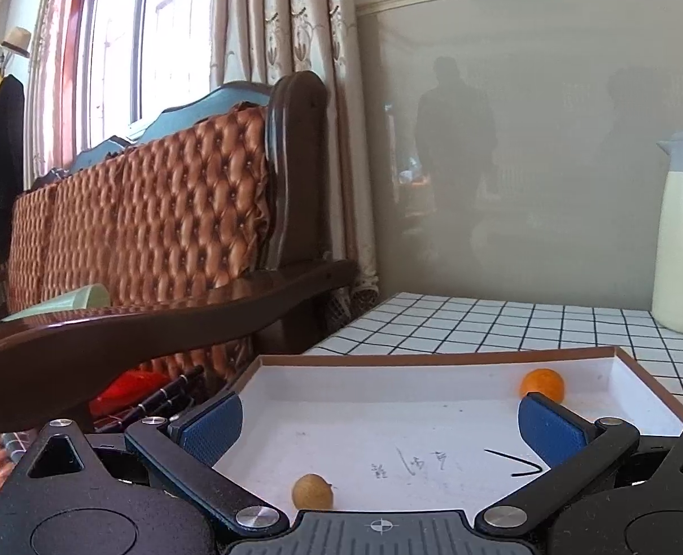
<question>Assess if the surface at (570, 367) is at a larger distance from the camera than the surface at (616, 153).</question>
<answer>No</answer>
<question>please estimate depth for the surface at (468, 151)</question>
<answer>26.0 in</answer>
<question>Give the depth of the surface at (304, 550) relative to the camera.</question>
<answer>2.0 in</answer>
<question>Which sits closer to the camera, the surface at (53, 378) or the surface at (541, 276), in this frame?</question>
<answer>The surface at (53, 378)</answer>
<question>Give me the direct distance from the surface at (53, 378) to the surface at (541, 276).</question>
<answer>26.3 in</answer>
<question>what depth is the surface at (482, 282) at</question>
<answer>27.2 in</answer>
